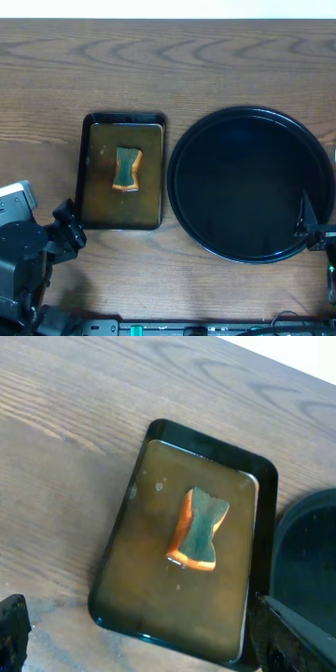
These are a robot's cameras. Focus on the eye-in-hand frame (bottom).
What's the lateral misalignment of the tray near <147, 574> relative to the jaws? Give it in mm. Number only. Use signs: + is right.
9

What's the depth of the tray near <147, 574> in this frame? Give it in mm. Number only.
347

